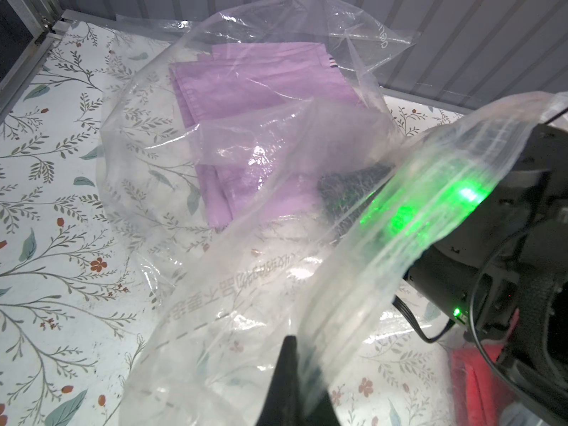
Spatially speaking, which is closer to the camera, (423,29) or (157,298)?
(157,298)

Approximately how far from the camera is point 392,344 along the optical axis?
0.914ft

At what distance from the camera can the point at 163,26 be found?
0.41 metres

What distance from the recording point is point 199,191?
1.001 feet

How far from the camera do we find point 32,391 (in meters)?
0.22

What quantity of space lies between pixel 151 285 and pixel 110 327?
1.89 inches

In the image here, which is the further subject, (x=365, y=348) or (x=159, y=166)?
(x=159, y=166)

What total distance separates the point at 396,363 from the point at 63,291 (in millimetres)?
364

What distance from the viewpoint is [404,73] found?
442 mm

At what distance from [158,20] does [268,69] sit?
9.22 inches

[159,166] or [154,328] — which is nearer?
[154,328]

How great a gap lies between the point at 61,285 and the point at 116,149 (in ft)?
0.52

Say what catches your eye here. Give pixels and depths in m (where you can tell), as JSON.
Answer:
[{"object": "bag", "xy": [213, 294]}, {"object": "table", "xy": [28, 222], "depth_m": 0.269}]

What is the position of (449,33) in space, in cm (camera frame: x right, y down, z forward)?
(27.2, -27.5, 37.5)

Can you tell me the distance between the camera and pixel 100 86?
345mm

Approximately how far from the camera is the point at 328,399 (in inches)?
2.55

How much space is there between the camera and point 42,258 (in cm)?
25.8

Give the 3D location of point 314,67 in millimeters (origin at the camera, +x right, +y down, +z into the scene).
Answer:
(47, -207, 361)
